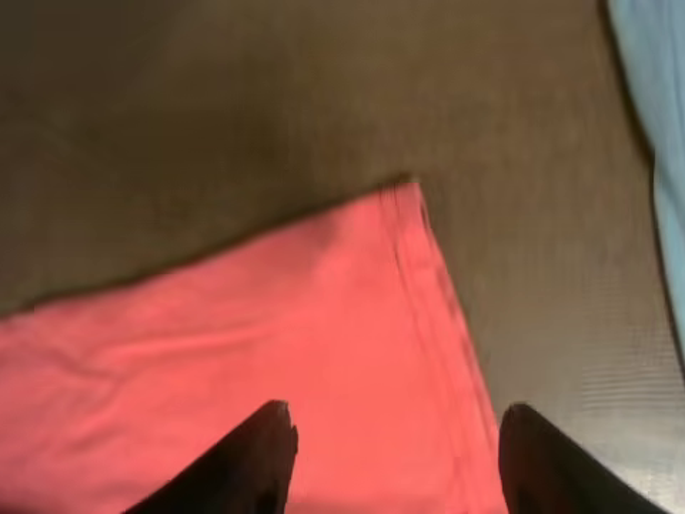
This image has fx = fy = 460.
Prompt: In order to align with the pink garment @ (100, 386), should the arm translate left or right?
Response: left

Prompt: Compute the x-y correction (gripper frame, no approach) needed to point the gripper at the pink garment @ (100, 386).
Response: left by 13.0 cm; down by 6.5 cm

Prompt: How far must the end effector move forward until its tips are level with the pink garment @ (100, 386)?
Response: 8.7 cm

